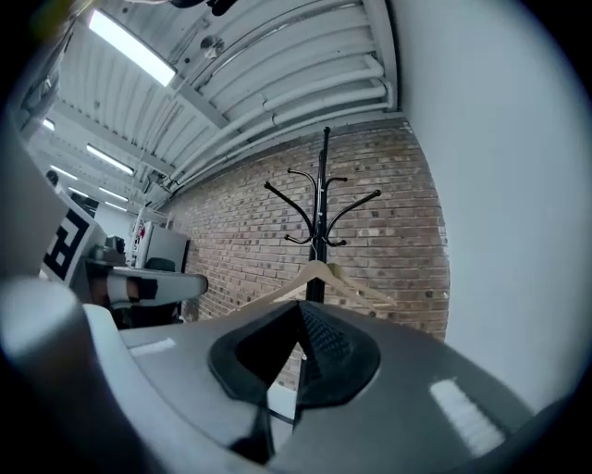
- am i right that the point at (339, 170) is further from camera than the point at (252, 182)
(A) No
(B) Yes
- (A)
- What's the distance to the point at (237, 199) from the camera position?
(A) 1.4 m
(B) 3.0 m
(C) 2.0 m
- (A)
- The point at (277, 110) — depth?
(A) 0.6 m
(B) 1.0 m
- (B)
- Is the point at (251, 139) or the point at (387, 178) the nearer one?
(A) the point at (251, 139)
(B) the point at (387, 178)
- (B)
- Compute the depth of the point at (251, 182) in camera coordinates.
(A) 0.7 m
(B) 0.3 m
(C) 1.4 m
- (C)
